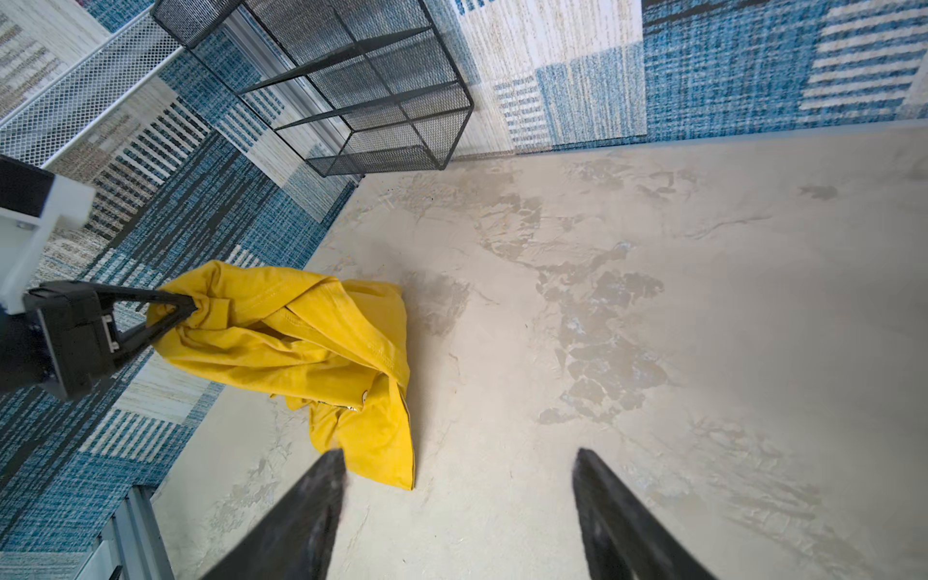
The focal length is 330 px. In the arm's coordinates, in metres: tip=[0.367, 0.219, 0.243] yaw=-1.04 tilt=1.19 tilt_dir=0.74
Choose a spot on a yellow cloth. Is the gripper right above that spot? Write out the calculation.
Yellow cloth: at (297, 335)
Where the gripper would land: (591, 527)
Offset right in the image ≈ -0.227 m
Offset up in the image ≈ 0.149 m
Image right, in the arm's axes = (cos(yaw), sin(yaw)) = (cos(-1.04), sin(-1.04)) = (0.506, -0.862)
Image up, in the arm's axes = (-sin(yaw), cos(yaw)) = (0.862, 0.506)
Move = offset right * image right + offset up * image up = -0.227 * (0.506, -0.862) + 0.149 * (0.862, 0.506) = (0.014, 0.271) m
Goal = tip + move = (0.367, 0.219) + (0.014, 0.271) = (0.381, 0.490) m
Distance to move = sqrt(0.014^2 + 0.271^2) = 0.271 m
Lined up (within 0.02 m)? 0.271 >= 0.02, so no
